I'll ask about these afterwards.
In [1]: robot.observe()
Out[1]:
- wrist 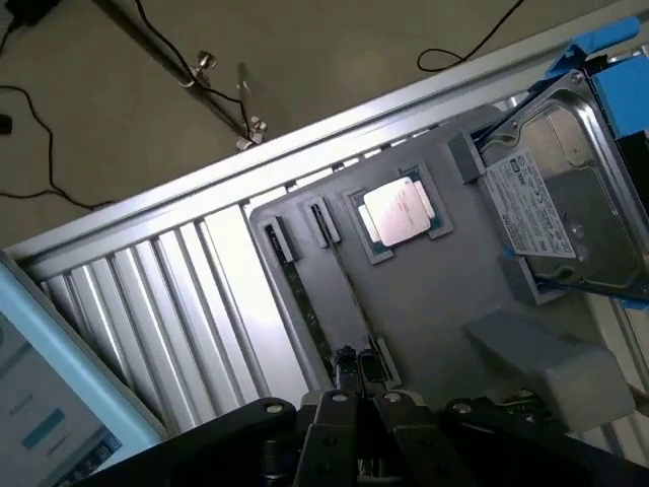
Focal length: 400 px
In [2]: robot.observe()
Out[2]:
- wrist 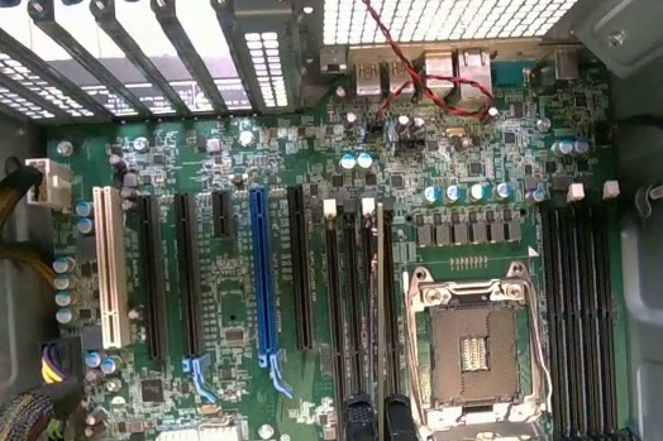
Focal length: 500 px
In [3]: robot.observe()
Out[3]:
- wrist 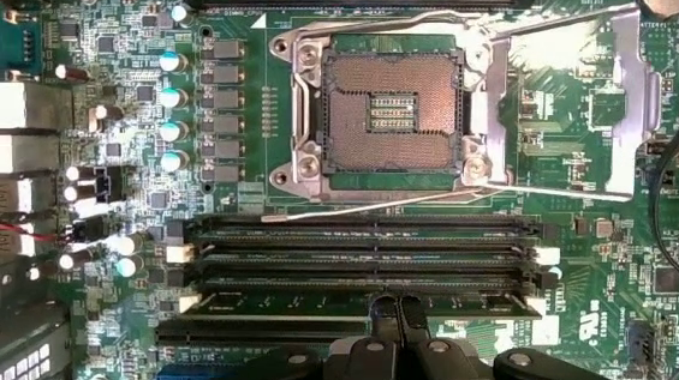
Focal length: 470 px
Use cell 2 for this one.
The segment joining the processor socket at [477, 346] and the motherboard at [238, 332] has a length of 0.136 m.
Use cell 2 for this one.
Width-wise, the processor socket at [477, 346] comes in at 0.074 m.
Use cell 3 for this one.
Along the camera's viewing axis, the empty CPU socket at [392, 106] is 0.199 m out.
